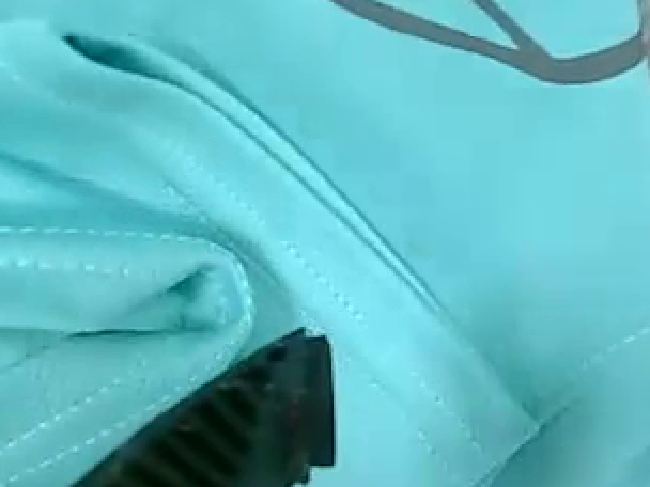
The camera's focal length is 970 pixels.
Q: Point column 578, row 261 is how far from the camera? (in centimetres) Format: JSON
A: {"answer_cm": 17.4}
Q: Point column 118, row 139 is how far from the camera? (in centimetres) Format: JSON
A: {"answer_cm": 16.3}
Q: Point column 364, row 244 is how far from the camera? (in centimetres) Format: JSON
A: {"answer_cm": 17.3}
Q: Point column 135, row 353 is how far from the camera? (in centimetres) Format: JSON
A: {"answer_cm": 16.7}
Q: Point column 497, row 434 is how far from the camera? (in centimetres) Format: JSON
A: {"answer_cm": 17.9}
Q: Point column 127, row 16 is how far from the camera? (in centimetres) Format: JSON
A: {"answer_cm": 16.3}
